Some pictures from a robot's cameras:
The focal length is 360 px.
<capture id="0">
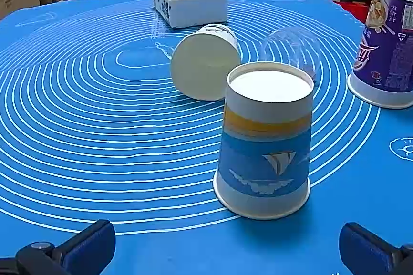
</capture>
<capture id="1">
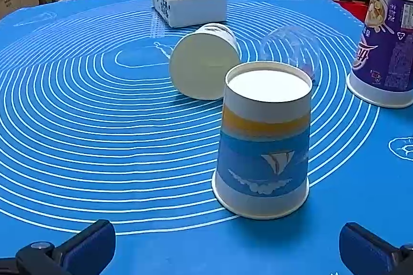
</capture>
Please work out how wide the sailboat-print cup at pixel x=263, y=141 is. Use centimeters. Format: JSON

{"answer_cm": 5.4}

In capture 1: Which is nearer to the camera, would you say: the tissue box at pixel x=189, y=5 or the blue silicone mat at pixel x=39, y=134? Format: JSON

{"answer": "blue silicone mat"}

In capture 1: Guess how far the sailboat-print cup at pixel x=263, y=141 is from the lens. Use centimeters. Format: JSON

{"answer_cm": 19.9}

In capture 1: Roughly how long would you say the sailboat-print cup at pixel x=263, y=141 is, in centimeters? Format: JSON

{"answer_cm": 10.1}

